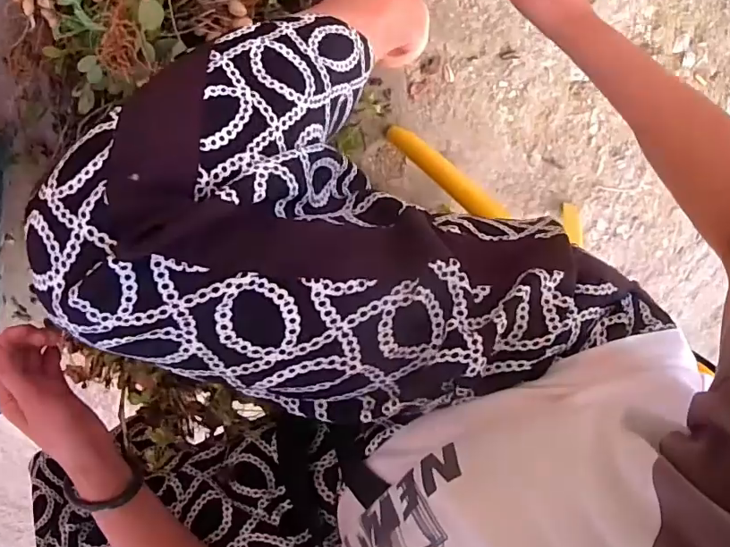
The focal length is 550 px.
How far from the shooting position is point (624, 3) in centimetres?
69.6

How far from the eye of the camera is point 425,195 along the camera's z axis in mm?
787

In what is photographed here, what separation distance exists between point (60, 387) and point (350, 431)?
25.6 centimetres

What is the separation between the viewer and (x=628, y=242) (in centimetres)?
95.6

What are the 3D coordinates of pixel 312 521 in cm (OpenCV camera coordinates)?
(-5.1, 23.7, 48.1)

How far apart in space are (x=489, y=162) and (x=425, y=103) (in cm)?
14.2

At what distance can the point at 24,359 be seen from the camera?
0.408 meters

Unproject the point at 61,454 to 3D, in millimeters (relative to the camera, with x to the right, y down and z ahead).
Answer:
(-235, 153, 368)

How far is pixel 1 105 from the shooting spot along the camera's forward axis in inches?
23.76

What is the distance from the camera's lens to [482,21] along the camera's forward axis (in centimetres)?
67.4

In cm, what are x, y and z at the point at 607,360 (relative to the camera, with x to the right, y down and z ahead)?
(17.2, 6.9, 36.9)

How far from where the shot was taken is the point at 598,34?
1.120 ft

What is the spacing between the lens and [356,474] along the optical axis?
1.417ft

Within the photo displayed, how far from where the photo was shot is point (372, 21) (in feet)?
1.488
